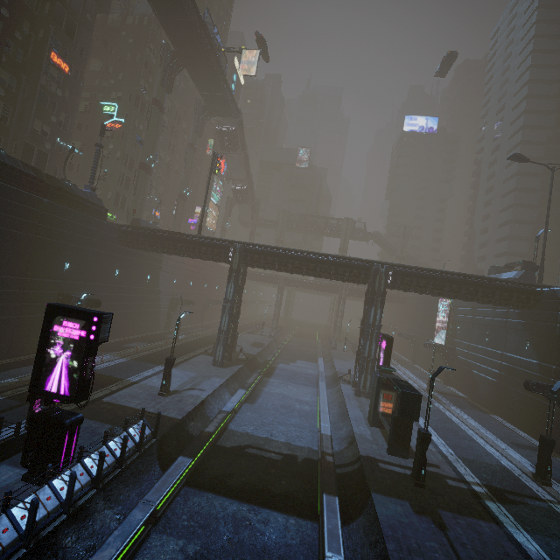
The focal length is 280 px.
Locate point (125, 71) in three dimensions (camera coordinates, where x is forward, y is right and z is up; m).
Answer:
(41.44, -22.86, 30.88)

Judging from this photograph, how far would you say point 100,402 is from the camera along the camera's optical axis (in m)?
16.1

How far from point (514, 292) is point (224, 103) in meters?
48.8

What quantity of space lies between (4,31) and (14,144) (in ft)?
30.8

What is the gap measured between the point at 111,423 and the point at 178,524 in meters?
6.35

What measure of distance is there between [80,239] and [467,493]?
31684mm

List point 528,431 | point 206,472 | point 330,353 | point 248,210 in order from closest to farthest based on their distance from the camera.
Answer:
point 206,472
point 528,431
point 330,353
point 248,210

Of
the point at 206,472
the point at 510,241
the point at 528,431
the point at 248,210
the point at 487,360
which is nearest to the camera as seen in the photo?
the point at 206,472

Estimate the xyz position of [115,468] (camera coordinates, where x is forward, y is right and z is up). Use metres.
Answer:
(10.77, -6.34, -7.25)

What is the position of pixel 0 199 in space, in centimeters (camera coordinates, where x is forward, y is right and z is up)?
(1809, -1807, 517)

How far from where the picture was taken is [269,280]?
61812mm

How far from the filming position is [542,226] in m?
51.6

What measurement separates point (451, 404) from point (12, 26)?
55.7 metres

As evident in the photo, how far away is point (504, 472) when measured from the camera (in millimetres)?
15875

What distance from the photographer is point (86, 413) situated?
1462 cm

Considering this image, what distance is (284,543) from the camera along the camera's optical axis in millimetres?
10148

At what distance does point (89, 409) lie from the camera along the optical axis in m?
15.0

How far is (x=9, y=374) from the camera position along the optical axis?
58.1ft

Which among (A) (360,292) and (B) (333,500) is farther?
(A) (360,292)

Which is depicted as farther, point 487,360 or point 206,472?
point 487,360

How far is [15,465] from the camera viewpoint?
33.6 feet

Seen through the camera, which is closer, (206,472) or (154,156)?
(206,472)

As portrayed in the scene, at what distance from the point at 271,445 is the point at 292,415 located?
5071mm
